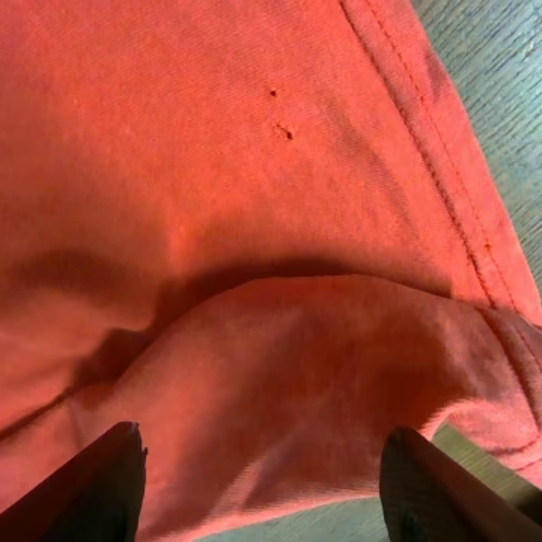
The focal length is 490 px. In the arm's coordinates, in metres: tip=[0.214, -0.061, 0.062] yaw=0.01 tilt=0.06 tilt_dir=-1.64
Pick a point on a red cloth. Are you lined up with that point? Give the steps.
Red cloth: pixel (148, 217)
Spot straight below the gripper: (263, 314)
Error right in the picture: about -0.037 m
Error up in the picture: about 0.018 m
Picture right, in the arm's axes = (cos(yaw), sin(yaw)) = (cos(0.01), sin(0.01)) = (1.000, 0.010)
Picture up, in the arm's axes = (-sin(yaw), cos(yaw)) = (-0.010, 1.000)
Move = error right * picture right + error up * picture up = -0.037 * (1.000, 0.010) + 0.018 * (-0.010, 1.000) = (-0.037, 0.018) m
New position = tip + move = (0.214, -0.061) + (-0.037, 0.018) = (0.177, -0.043) m
Distance to move = sqrt((-0.037)^2 + 0.018^2) = 0.041 m
Lined up (within 0.02 m)? 0.041 >= 0.02, so no
